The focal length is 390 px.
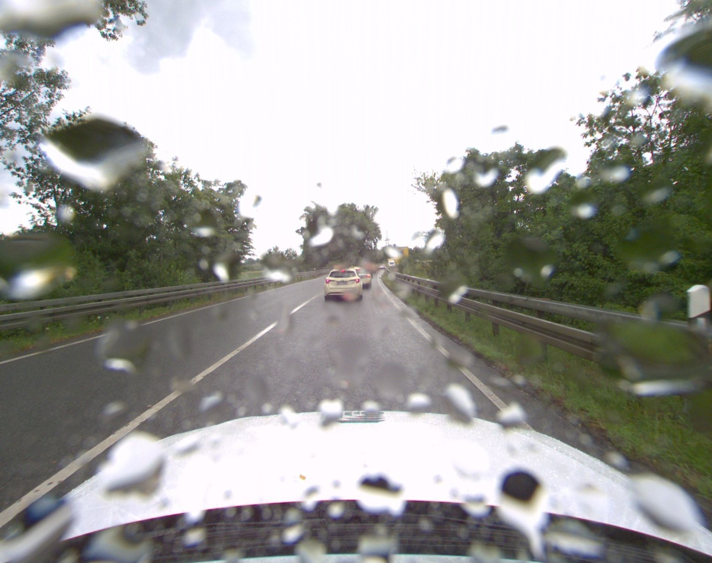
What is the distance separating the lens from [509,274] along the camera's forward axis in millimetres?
11908

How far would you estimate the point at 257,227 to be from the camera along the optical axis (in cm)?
2874

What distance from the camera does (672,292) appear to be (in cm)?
482

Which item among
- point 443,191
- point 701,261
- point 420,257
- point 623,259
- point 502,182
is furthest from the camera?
point 420,257

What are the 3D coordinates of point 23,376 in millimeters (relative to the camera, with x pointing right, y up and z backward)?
(-4872, -1372, -5617)

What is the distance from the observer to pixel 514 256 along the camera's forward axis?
12.4m

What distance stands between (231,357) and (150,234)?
1404 cm

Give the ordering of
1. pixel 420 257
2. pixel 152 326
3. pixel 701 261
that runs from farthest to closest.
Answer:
pixel 420 257, pixel 152 326, pixel 701 261

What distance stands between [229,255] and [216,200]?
14.1 feet

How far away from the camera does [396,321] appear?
10.8 metres

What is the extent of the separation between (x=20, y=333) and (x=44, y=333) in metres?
1.53

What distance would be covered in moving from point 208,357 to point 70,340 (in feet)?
13.6

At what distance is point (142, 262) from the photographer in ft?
54.7

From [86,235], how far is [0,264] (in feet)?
12.3

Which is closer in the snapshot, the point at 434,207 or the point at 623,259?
the point at 623,259

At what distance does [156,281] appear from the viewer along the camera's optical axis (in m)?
16.9

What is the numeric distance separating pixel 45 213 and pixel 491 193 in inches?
857

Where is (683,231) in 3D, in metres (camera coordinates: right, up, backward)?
(4.31, 0.65, -5.17)

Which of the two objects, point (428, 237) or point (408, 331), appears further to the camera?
point (428, 237)

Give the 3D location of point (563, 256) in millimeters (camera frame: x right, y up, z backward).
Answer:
(4281, 508, -8071)

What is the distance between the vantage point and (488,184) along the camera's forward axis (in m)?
17.2

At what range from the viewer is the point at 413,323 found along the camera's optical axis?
411 inches
